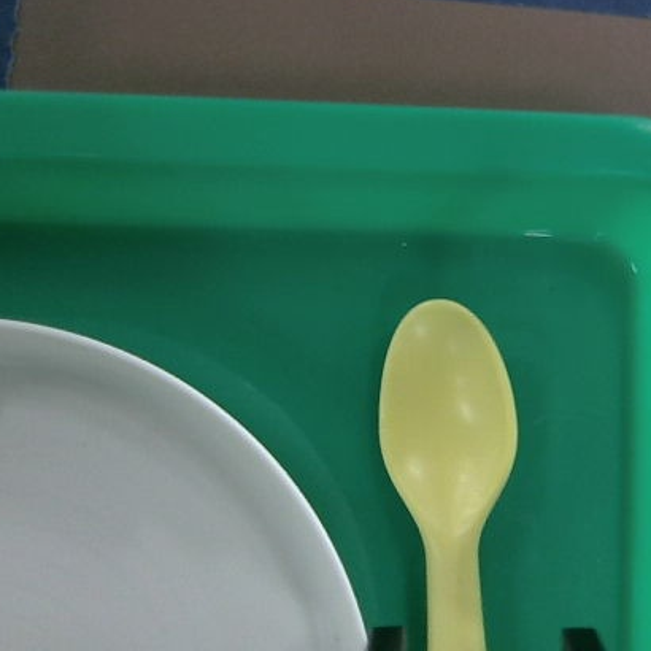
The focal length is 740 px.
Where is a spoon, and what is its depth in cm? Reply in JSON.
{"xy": [448, 429], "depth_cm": 18.1}
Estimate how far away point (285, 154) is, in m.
0.158
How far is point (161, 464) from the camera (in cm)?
17.7
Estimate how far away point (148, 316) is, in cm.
18.8
